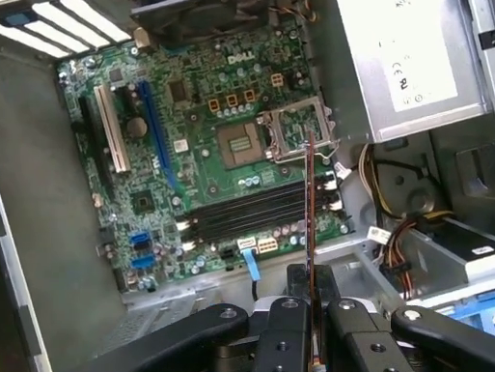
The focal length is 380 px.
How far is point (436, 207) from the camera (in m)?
0.401
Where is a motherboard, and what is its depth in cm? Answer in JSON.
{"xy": [191, 134], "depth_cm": 38.5}
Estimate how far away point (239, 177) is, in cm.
38.8
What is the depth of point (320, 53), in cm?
35.0
